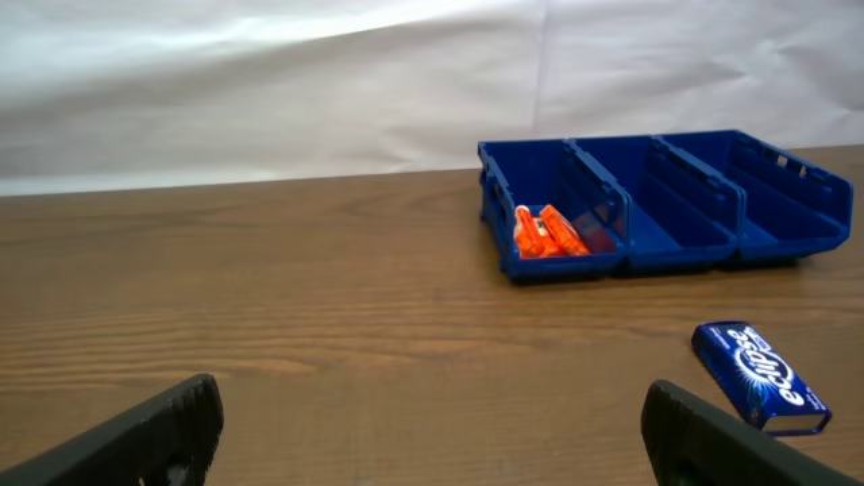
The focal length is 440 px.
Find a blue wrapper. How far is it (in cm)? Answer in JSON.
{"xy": [778, 405], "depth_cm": 25.4}
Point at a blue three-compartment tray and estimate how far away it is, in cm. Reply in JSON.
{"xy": [679, 201], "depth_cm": 43.2}
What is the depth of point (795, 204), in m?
0.408
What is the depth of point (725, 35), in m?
0.552
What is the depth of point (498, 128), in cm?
59.2
